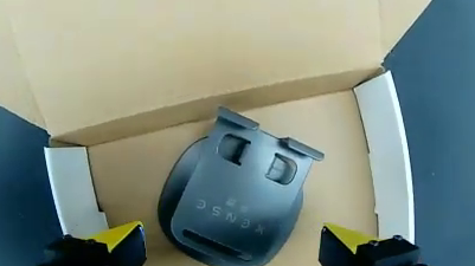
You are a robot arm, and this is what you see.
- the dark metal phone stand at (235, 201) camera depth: 0.126 m
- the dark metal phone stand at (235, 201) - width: 0.080 m
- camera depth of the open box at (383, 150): 0.128 m
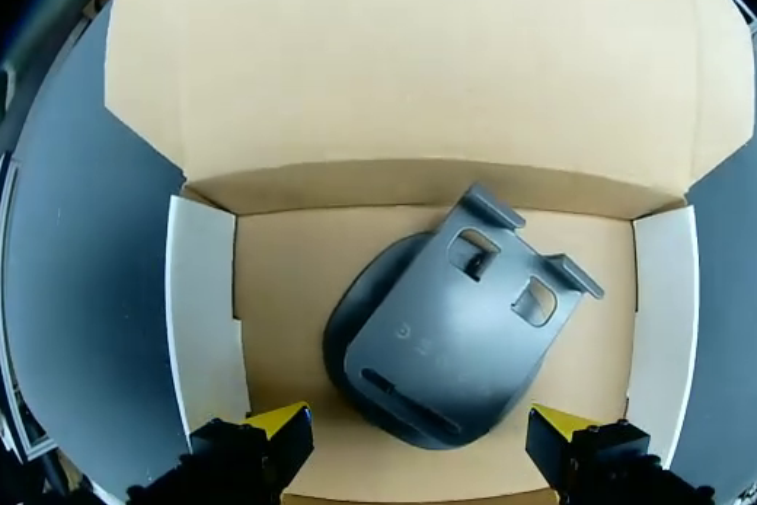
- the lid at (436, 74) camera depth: 0.064 m
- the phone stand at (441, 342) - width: 0.071 m
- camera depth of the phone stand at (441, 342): 0.097 m
